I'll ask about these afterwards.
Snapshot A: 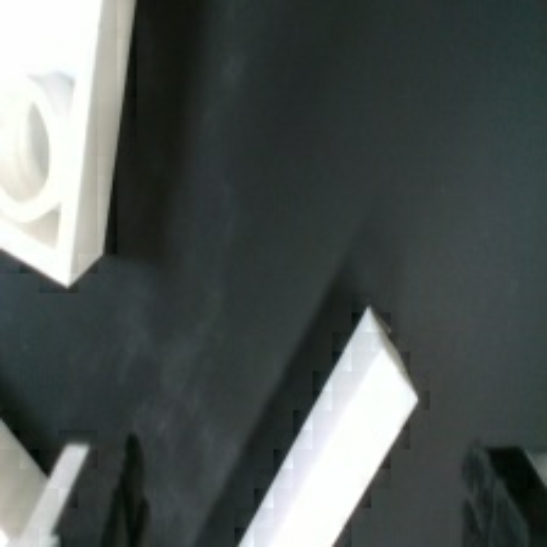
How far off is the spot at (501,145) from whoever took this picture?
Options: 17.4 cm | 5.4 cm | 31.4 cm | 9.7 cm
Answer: 17.4 cm
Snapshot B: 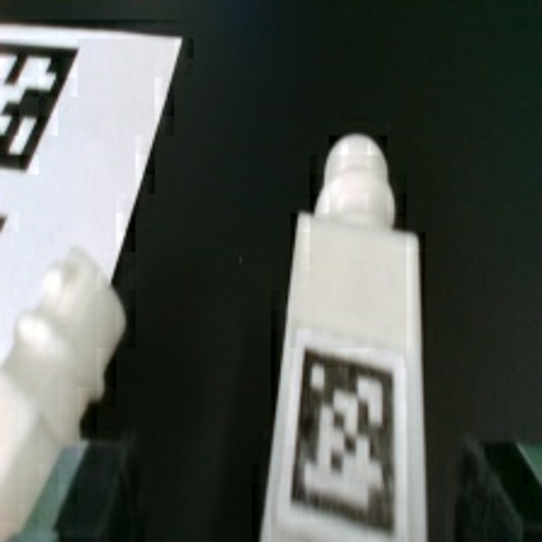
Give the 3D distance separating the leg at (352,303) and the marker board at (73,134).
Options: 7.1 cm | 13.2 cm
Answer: 13.2 cm
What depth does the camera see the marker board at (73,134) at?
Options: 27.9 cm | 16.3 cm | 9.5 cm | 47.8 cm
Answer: 16.3 cm
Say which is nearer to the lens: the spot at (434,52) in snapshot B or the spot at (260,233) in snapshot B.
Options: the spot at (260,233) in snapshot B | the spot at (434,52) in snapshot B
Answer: the spot at (260,233) in snapshot B
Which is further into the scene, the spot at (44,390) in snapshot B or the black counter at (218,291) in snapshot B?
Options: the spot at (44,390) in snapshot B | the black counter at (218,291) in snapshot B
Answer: the black counter at (218,291) in snapshot B
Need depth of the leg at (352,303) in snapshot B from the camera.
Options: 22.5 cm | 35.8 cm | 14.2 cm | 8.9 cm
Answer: 8.9 cm
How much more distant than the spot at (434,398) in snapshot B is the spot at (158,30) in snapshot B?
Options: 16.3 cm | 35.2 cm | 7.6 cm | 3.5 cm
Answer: 7.6 cm
